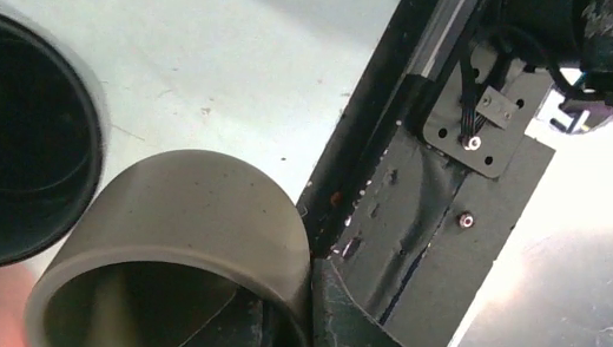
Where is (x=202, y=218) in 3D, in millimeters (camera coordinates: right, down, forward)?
(-22, 10, 106)

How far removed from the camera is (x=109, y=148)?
0.873 ft

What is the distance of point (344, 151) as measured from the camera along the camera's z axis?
0.32 m

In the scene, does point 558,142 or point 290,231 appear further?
point 558,142

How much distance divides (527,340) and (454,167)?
6.40 inches

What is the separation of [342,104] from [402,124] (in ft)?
0.13

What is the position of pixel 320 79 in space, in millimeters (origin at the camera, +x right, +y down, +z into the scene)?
(8, -53, 292)

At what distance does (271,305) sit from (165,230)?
0.03 metres

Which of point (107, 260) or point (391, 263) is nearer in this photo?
point (107, 260)

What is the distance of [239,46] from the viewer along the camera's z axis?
0.902 ft

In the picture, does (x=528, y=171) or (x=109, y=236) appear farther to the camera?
(x=528, y=171)

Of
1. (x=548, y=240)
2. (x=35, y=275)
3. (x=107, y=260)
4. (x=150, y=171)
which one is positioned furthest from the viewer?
(x=548, y=240)

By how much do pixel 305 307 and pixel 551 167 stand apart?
30.4 cm

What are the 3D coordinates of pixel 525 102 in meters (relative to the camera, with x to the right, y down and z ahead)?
(0.138, -0.045, 0.322)

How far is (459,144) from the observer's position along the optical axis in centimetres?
31.6

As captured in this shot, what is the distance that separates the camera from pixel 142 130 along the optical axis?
0.27 metres

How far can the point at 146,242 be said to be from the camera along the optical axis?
0.318 ft

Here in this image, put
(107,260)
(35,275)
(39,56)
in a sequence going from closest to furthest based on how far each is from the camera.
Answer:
(107,260) < (39,56) < (35,275)

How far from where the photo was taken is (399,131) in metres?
0.31

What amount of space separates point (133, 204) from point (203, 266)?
2.4cm

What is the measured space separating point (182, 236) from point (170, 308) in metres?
0.06

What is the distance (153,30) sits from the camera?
26.0 cm

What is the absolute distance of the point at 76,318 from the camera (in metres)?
0.12
